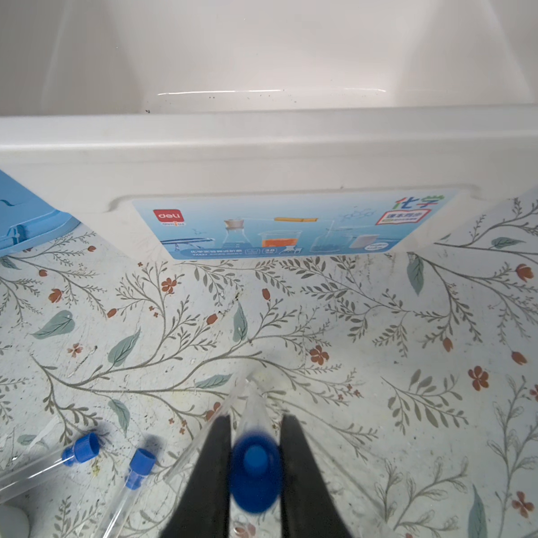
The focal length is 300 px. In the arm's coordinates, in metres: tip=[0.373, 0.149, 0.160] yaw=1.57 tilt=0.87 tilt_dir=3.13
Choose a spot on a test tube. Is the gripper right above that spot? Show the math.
Test tube: at (252, 396)
Spot straight below the gripper: (253, 434)
Gap right in the picture ≈ 0.001 m
Gap up in the picture ≈ 0.012 m
Picture right, in the arm's axes = (cos(yaw), sin(yaw)) = (cos(1.57), sin(1.57)) = (0.001, 1.000)
Picture up, in the arm's axes = (-sin(yaw), cos(yaw)) = (-1.000, 0.001)
Move = gap right * picture right + gap up * picture up = 0.001 * (0.001, 1.000) + 0.012 * (-1.000, 0.001) = (-0.012, 0.001) m
New position = tip + move = (0.373, 0.149) + (-0.012, 0.001) = (0.361, 0.150) m
Distance to move = sqrt((-0.012)^2 + 0.001^2) = 0.012 m
Lined up (within 0.02 m)? 0.012 < 0.02, so yes
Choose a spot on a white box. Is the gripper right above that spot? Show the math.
White box: at (262, 139)
Spot straight below the gripper: (253, 434)
Gap right in the picture ≈ 0.003 m
Gap up in the picture ≈ 0.086 m
Picture right, in the arm's axes = (cos(yaw), sin(yaw)) = (cos(1.57), sin(1.57)) = (0.001, 1.000)
Picture up, in the arm's axes = (-sin(yaw), cos(yaw)) = (-1.000, 0.001)
Move = gap right * picture right + gap up * picture up = 0.003 * (0.001, 1.000) + 0.086 * (-1.000, 0.001) = (-0.086, 0.003) m
New position = tip + move = (0.373, 0.149) + (-0.086, 0.003) = (0.287, 0.152) m
Distance to move = sqrt((-0.086)^2 + 0.003^2) = 0.086 m
Lined up (within 0.02 m)? 0.086 >= 0.02, so no
